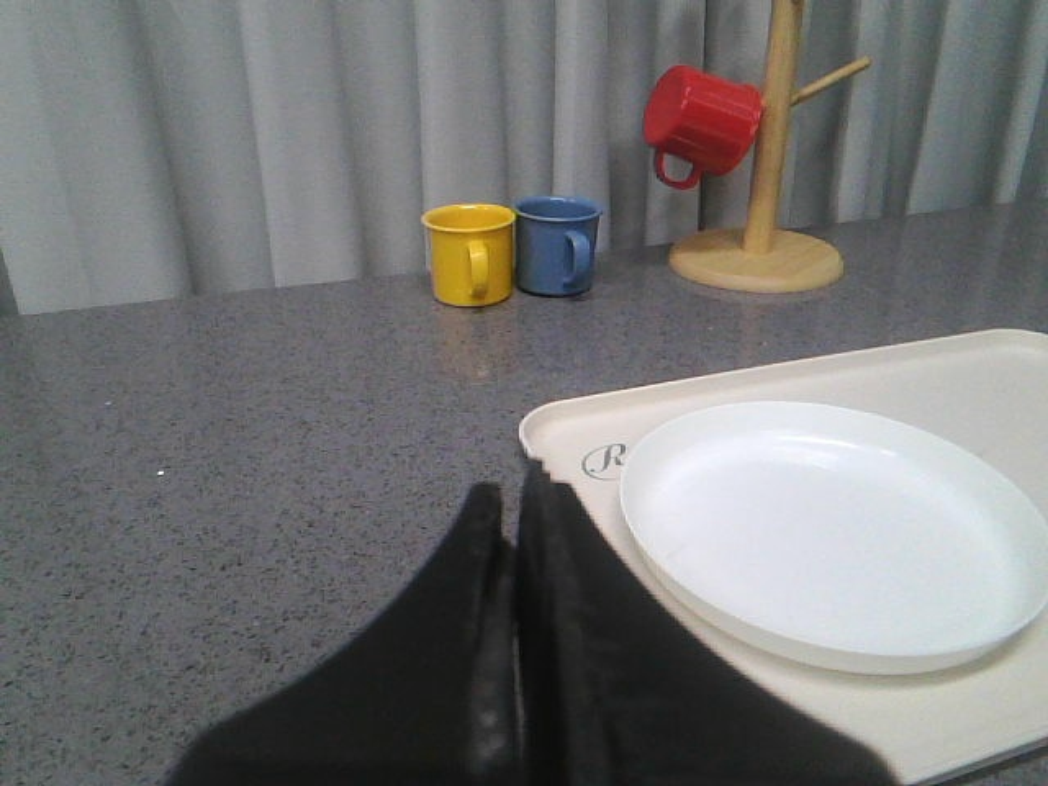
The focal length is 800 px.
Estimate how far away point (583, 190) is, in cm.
72.9
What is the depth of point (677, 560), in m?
0.357
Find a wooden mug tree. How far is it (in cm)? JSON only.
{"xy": [762, 257], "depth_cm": 71.0}
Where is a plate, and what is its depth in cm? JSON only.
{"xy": [835, 536], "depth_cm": 37.0}
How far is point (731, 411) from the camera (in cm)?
44.3
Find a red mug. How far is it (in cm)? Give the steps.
Location: (700, 115)
Endpoints: (643, 115), (748, 147)
Span in the image = sqrt((748 - 643)^2 + (147 - 115)^2) = 110 px
True span ≈ 8.8 cm
Depth = focal length * true span / span in the image = 800 * 8.8 / 110 = 64.0 cm
